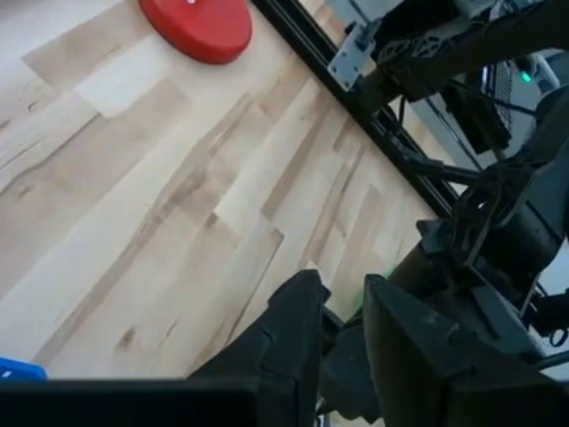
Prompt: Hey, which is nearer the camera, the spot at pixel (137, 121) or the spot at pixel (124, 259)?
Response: the spot at pixel (124, 259)

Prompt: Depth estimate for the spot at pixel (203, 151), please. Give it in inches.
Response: 20 inches

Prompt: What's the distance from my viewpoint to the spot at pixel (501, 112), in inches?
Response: 38 inches

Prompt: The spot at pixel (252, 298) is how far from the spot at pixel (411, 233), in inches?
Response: 14 inches

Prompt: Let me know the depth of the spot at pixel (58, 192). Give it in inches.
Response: 15 inches

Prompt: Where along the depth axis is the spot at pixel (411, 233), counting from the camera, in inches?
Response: 28 inches

